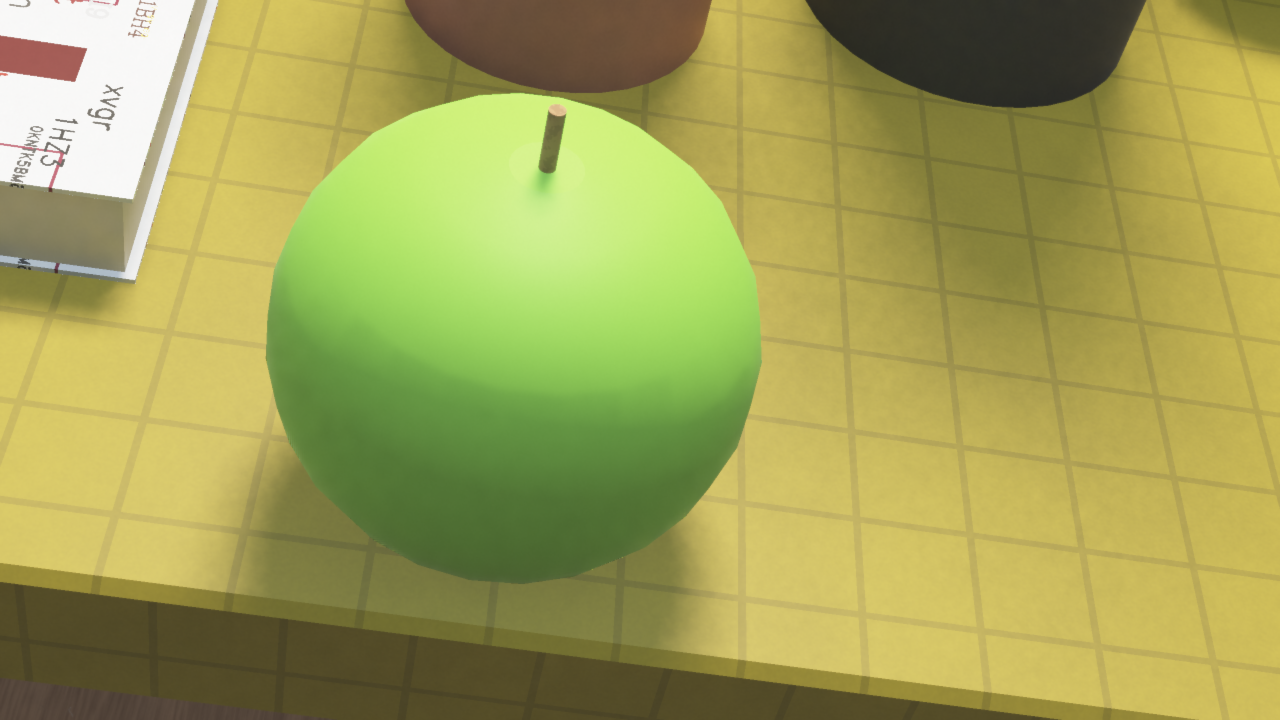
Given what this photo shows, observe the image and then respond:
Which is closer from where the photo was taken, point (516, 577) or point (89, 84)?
point (516, 577)

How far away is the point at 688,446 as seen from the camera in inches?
10.12

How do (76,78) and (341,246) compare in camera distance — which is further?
(76,78)

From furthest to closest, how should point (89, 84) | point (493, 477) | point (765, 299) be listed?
point (765, 299) → point (89, 84) → point (493, 477)

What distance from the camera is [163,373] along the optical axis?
306mm

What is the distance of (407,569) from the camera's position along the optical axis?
288mm

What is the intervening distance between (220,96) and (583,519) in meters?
0.14

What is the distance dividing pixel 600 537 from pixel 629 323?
0.03 m

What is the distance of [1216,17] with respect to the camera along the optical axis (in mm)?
436

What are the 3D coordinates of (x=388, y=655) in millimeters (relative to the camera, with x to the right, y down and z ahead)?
(-39, 45, 286)

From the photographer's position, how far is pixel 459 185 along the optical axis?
25.1cm

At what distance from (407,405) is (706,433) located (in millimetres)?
43

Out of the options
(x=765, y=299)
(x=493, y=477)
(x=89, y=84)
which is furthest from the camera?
(x=765, y=299)

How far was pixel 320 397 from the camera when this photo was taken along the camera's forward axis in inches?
9.97

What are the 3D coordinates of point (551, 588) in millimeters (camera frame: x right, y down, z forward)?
(-14, 36, 290)

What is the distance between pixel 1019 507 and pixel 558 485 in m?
0.10

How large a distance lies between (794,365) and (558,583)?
0.222 feet

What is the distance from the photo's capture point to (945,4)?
1.250ft

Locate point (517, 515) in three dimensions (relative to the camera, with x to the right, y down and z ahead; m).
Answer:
(-0.017, 0.021, 0.251)

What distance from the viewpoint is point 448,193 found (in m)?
0.25

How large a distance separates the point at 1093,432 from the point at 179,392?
0.16 m

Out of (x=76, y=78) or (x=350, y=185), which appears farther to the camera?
(x=76, y=78)

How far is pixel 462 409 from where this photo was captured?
0.800 ft
